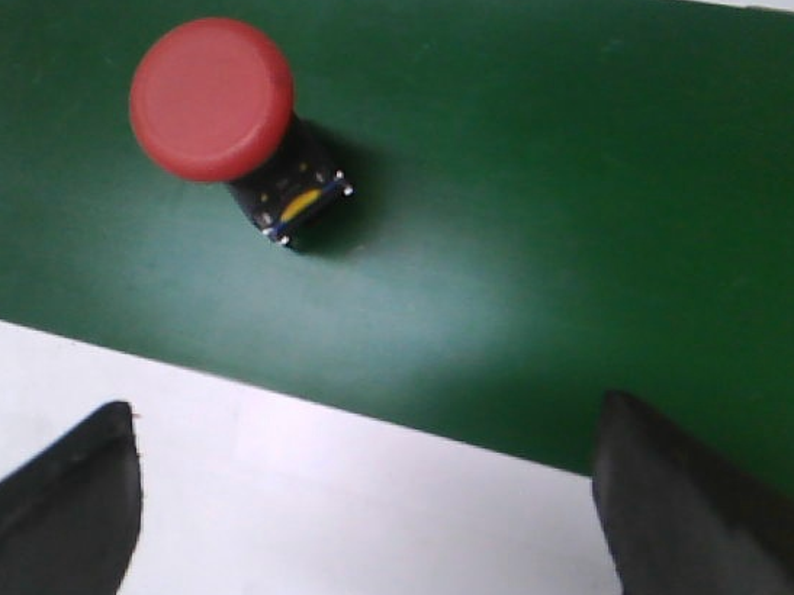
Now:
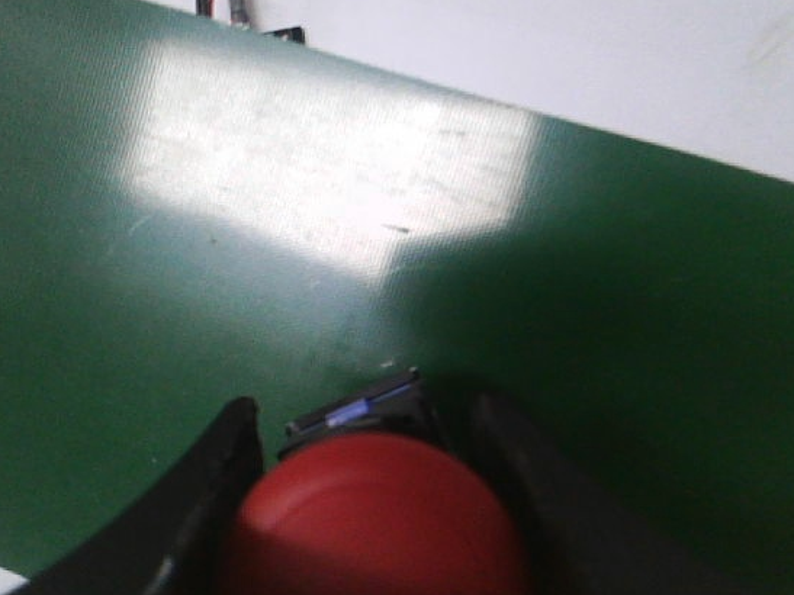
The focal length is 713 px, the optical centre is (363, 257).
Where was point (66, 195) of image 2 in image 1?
hidden
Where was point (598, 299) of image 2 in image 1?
[544, 95]
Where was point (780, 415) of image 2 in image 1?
[683, 161]
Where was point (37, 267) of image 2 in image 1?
[124, 119]
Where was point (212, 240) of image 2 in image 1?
hidden
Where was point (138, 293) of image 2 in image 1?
hidden
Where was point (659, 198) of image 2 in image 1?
[580, 20]
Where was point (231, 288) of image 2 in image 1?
hidden
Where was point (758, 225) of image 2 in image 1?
[652, 31]
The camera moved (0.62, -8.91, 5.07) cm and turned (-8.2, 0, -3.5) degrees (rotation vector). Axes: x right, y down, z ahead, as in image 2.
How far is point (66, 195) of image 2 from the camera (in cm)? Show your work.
Match in image 1: hidden, so can't triangulate
Estimated depth ≈ 18.5 cm
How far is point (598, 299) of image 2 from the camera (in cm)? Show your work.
Match in image 1: (544, 95)
Lens distortion: small
Without the rotation = (544, 95) rotated by (8.2, 0, 3.5) degrees = (565, -5)
Parallax in y = -5 − 299 = -304 px
Pixels from centre = -5 − 257 = -262 px
Depth = (focal length × move down − pixels from centre × move ahead) ÷ parallax = (713 × (-8.91) − (-262) × 5.07) ÷ (-304) = (-6352.83 − (-1328.34)) ÷ (-304) = -5024.49 ÷ (-304) = 16.5 cm
